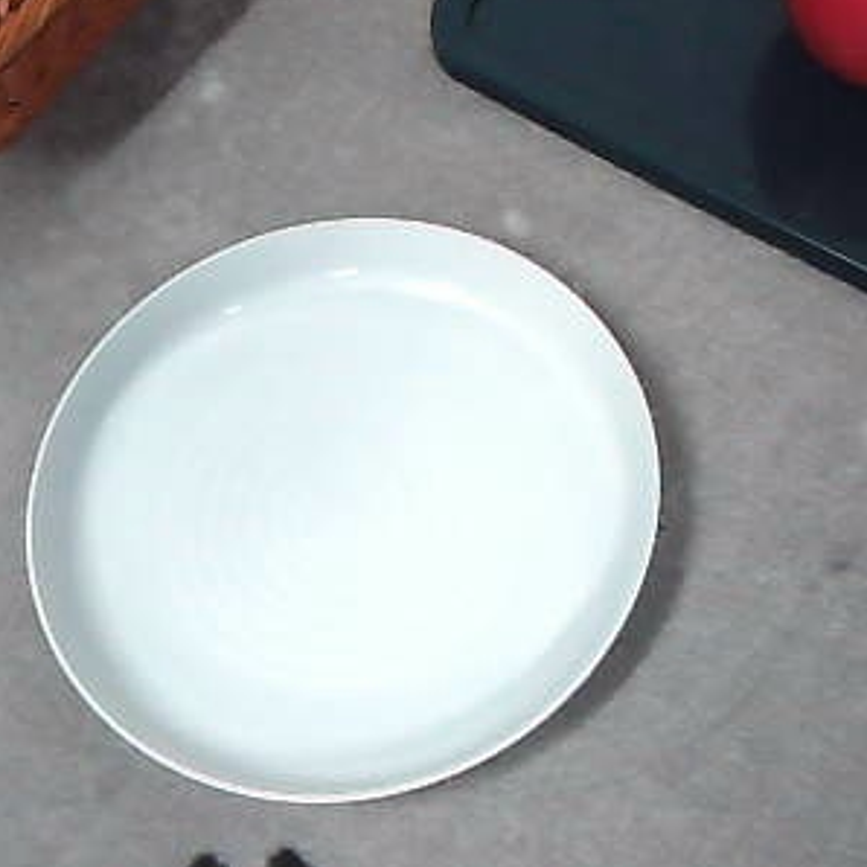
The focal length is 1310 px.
Q1. If I pad the canvas so the black tray @ column 621, row 16 ends up centred, which side needs no padding, left or right? Return JSON.
A1. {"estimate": "left"}

Q2. A hand reaching in from which edge of the photo is more likely to knock the black tray @ column 621, row 16, right or left? Return JSON.
A2. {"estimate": "right"}

